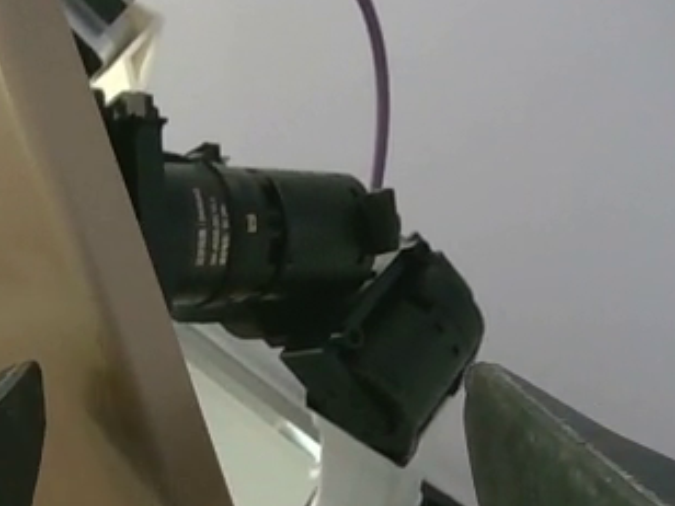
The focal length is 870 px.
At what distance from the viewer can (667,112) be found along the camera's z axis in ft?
2.115

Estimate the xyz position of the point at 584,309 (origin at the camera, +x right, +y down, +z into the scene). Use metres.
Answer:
(0.205, 0.048, 0.743)

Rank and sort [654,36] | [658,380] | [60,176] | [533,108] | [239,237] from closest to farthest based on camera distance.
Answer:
[60,176], [239,237], [654,36], [533,108], [658,380]

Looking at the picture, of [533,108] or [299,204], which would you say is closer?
[299,204]

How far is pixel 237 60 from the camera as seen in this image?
2.540 ft

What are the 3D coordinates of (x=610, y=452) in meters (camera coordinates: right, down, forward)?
(0.032, 0.024, 0.104)

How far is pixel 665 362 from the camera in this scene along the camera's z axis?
73.3cm

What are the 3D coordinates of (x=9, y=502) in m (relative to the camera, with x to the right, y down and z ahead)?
(-0.049, 0.037, 0.124)

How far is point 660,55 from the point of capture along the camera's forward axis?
2.064 ft

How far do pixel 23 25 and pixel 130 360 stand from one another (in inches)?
2.32

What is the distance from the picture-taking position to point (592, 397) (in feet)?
2.550

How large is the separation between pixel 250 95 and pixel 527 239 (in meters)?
0.275

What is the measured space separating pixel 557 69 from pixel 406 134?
0.135 metres

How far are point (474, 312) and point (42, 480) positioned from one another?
0.836ft

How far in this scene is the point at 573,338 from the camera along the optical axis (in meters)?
0.759

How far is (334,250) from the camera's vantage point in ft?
1.182

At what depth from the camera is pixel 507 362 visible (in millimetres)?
796

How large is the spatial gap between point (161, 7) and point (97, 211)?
0.686 meters

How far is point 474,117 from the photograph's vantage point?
0.706 m

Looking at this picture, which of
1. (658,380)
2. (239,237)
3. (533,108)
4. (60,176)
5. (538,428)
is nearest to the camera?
(538,428)

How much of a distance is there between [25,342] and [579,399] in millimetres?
686

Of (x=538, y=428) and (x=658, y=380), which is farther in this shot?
(x=658, y=380)
